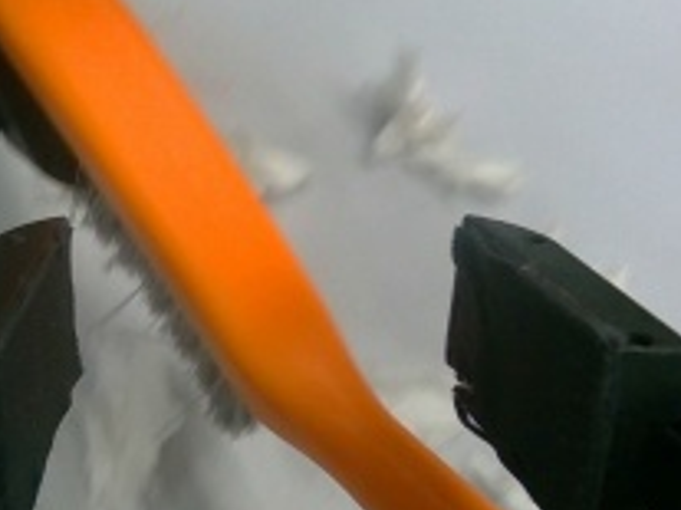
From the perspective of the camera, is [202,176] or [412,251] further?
[412,251]

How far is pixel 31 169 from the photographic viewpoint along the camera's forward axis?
251mm

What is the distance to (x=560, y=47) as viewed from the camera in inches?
13.01

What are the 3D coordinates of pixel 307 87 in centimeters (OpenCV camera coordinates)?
(-1.4, -6.9, 29.5)

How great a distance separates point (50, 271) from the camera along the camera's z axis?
8.2 cm

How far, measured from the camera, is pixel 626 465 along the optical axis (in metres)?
0.08

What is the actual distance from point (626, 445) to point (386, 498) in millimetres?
29

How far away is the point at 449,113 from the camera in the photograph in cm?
30.1

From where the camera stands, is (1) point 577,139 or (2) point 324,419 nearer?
(2) point 324,419

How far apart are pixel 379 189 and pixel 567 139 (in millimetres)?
82

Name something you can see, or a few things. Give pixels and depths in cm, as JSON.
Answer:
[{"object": "orange handle", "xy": [192, 215], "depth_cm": 9.2}]

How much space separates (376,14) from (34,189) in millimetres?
169

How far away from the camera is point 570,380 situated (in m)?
0.08

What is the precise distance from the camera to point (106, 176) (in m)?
0.09

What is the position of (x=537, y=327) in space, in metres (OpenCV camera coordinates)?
(0.021, 0.008, 0.086)

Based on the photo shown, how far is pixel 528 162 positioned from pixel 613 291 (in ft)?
0.71

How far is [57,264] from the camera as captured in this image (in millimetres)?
85

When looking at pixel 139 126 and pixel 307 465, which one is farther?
pixel 307 465
